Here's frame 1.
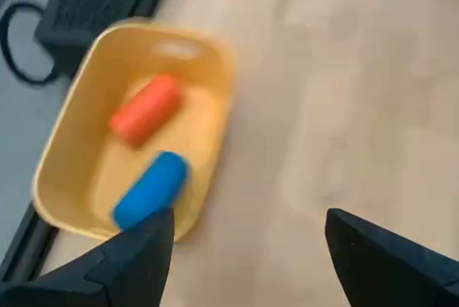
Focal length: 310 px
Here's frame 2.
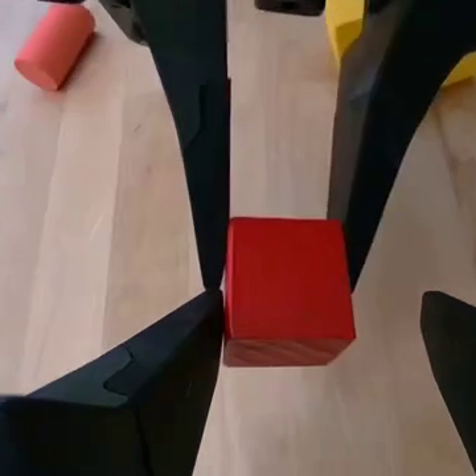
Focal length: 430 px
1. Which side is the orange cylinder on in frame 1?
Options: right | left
left
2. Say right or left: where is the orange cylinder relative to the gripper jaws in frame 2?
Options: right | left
left
